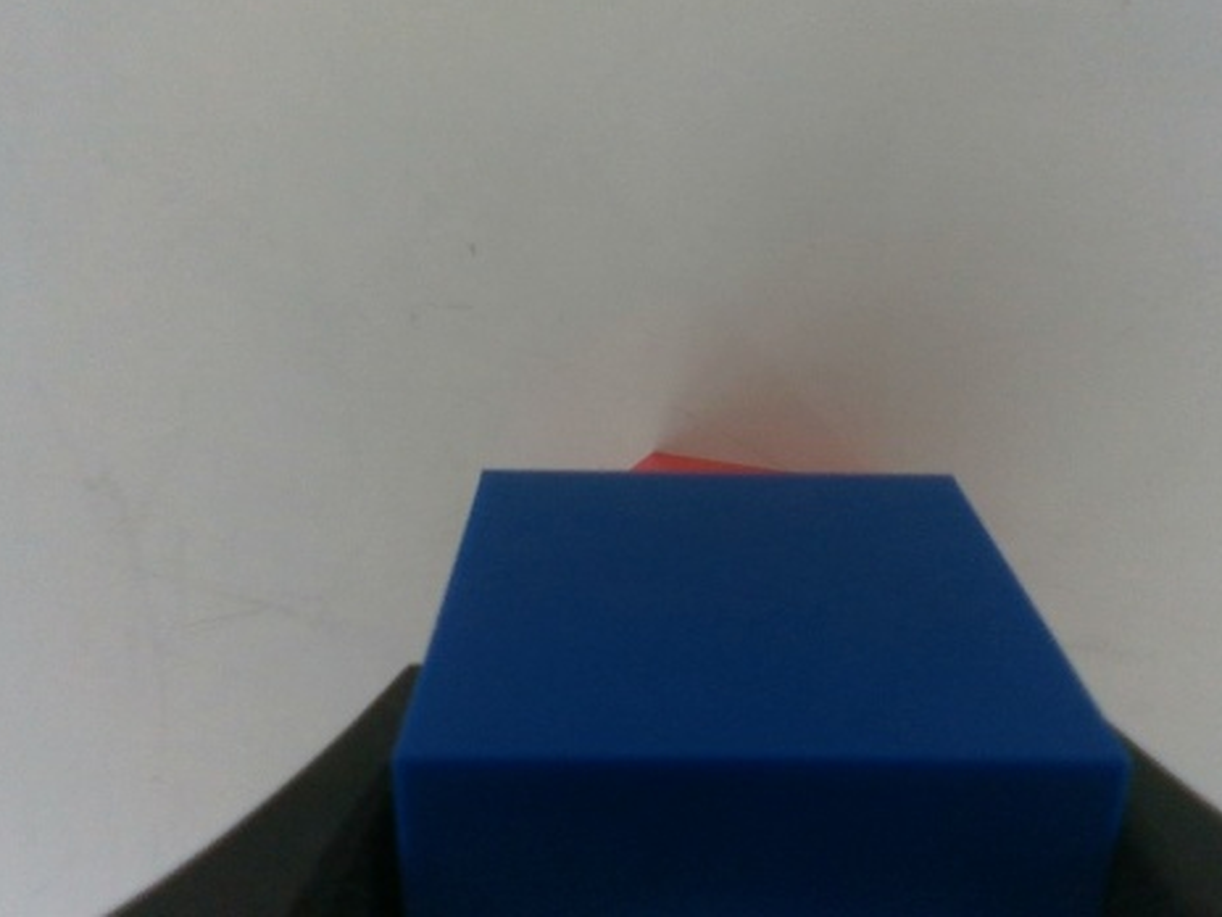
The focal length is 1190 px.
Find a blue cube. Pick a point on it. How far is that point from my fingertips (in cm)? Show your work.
Where the fingertips would meet: at (725, 757), depth ≈ 11.9 cm
Blue cube: at (754, 667), depth ≈ 11.3 cm
Ahead = object depth - fingertip depth = 11.3 - 11.9 = -0.6 cm
Right of the fingertips ≈ 0.2 cm
Down from the fingertips ≈ -1.0 cm
Total distance = sqrt(ahead^2 + right^2 + down^2) = sqrt((-0.6)^2 + 0.2^2 + (-1.0)^2) = 1.2 cm
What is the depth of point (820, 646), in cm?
11.8
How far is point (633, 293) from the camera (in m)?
0.238
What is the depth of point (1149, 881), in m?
0.083
